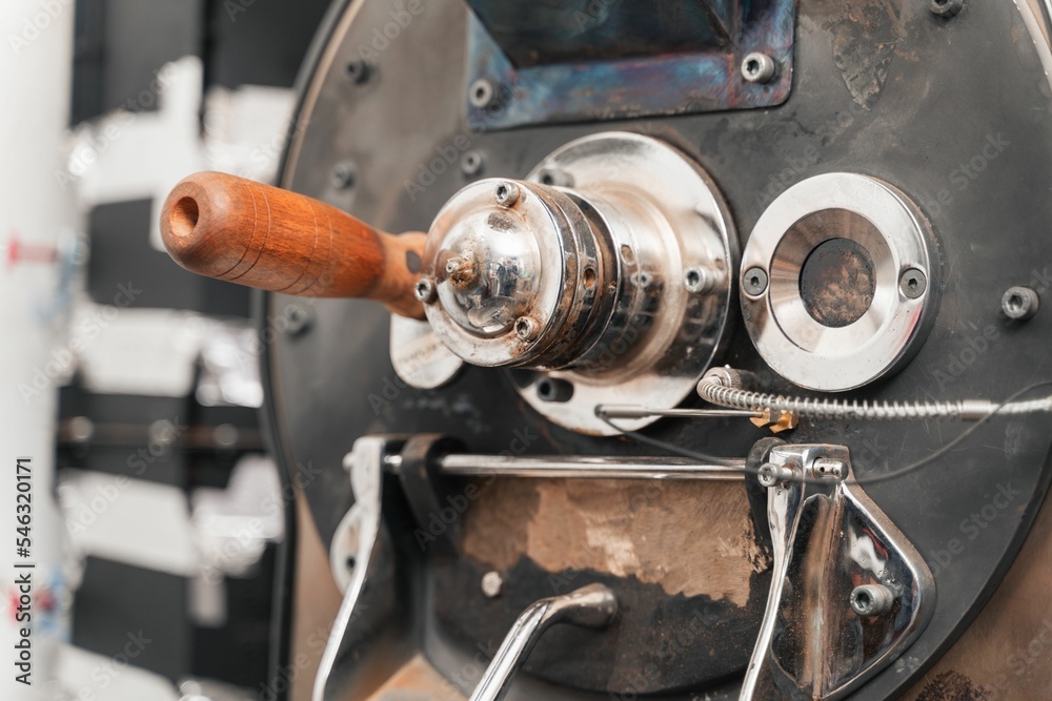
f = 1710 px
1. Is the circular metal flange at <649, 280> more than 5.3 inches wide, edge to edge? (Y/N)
N
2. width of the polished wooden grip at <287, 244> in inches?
roughly 1.3 inches
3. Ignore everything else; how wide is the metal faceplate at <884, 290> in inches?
roughly 2.9 inches
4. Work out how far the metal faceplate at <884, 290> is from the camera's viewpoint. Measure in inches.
roughly 22.3 inches
